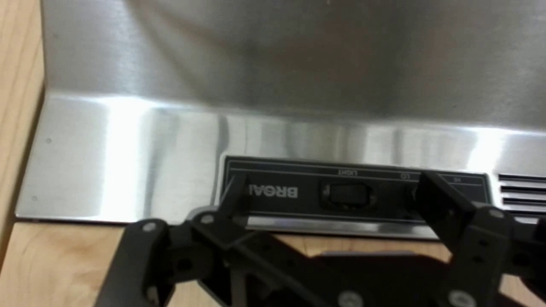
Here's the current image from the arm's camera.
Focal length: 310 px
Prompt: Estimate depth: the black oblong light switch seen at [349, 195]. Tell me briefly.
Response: It's about 0.163 meters away.

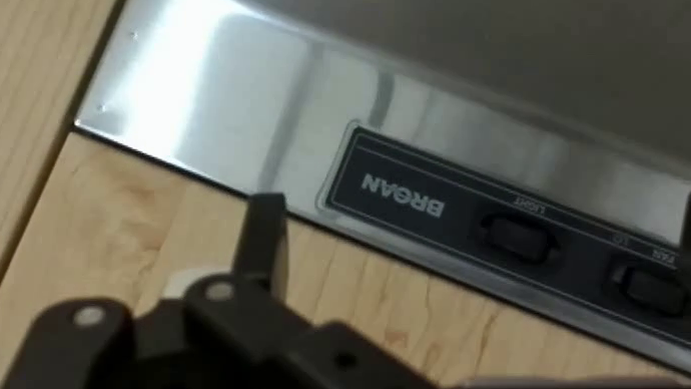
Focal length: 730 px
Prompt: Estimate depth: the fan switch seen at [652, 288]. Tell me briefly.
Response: It's about 0.242 meters away.

